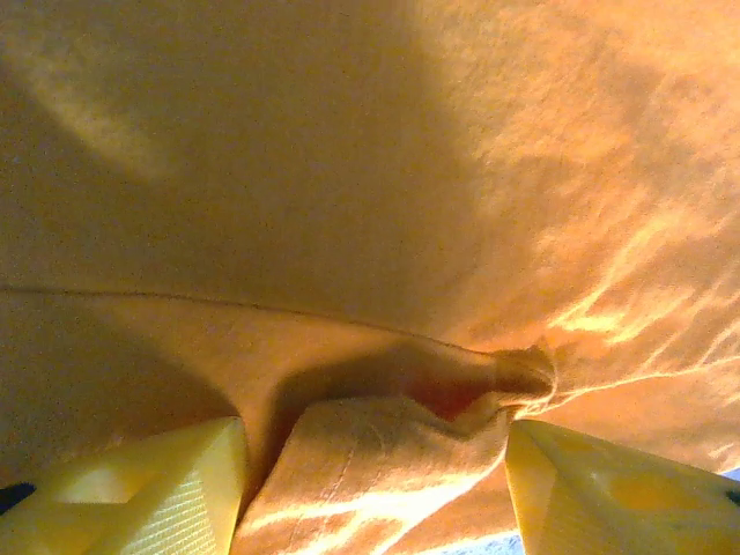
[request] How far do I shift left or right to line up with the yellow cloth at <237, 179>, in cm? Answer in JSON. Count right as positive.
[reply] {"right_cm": -2.4}
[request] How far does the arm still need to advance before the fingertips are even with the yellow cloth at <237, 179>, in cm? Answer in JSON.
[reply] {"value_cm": 0.7}
